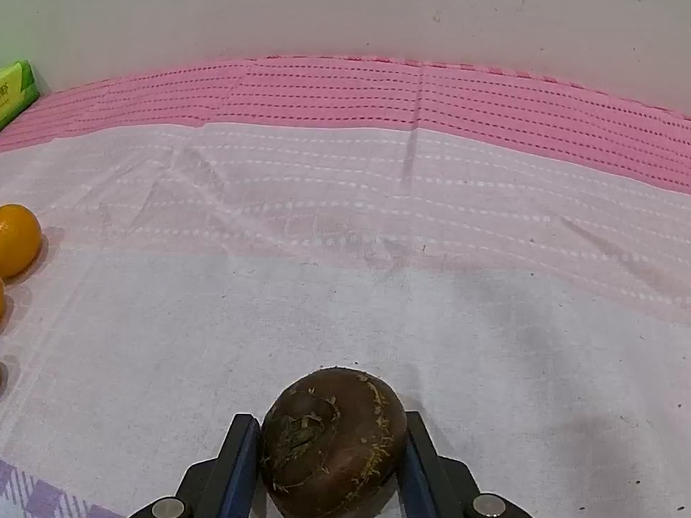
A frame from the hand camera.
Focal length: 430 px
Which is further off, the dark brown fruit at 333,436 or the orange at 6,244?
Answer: The orange, it's more distant.
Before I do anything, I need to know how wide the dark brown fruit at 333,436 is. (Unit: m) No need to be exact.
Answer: I'd estimate 0.04 meters.
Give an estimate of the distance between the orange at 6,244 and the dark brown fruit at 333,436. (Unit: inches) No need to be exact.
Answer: 7 inches
